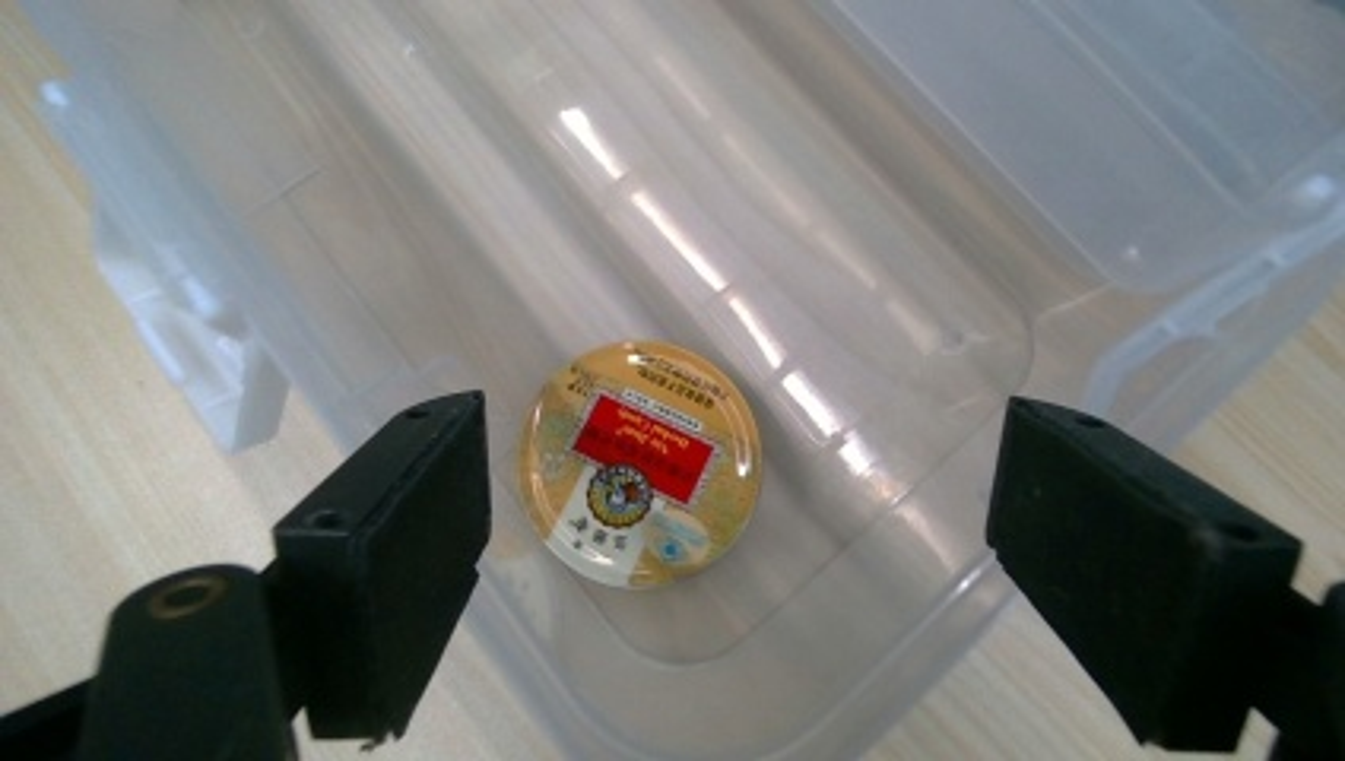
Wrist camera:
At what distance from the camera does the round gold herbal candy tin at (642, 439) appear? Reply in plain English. Along the camera's viewing axis, the round gold herbal candy tin at (642, 439) is 20 cm out.
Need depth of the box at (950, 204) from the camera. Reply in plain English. The box at (950, 204) has a depth from the camera of 25 cm.
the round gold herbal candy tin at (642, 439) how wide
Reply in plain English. The round gold herbal candy tin at (642, 439) is approximately 7 cm in width.
